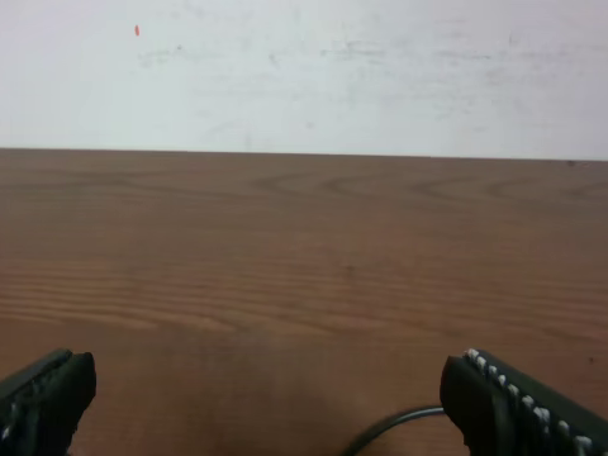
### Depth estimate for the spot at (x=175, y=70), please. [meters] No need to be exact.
~0.54 meters

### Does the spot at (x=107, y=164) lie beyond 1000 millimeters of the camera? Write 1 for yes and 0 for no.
0

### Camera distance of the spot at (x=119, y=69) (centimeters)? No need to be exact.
~54 centimeters

